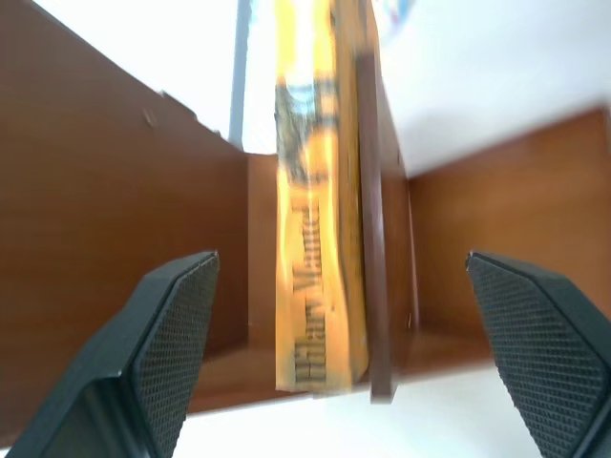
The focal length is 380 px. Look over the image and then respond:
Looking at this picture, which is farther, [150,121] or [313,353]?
[150,121]

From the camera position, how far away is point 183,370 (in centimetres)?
8.0

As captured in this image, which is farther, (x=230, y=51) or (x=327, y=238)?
(x=230, y=51)

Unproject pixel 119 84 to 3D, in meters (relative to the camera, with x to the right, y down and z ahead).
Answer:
(-0.100, -0.079, 0.202)

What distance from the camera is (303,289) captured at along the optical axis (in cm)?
12.2

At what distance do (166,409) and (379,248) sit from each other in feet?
0.31

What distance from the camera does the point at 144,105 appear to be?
0.22 metres

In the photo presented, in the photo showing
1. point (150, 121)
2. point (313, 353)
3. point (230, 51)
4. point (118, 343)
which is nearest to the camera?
point (118, 343)

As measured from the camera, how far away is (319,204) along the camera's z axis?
0.400 ft

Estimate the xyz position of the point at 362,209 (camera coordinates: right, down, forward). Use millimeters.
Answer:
(22, -8, 147)

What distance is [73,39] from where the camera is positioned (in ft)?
0.57

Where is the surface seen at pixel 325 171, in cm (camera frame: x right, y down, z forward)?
(0.6, -1.9, 12.3)

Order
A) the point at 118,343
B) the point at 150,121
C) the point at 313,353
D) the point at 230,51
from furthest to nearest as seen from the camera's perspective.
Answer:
the point at 230,51
the point at 150,121
the point at 313,353
the point at 118,343

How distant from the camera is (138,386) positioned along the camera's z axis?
0.201 ft

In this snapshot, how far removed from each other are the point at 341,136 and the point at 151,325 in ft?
0.29

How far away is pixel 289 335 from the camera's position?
4.48 inches

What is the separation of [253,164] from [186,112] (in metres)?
0.09

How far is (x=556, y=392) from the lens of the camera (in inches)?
2.86

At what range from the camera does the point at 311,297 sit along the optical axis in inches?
4.77

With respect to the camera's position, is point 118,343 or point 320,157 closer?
point 118,343

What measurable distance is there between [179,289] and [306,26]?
9.7 centimetres

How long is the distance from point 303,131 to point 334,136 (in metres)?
0.01
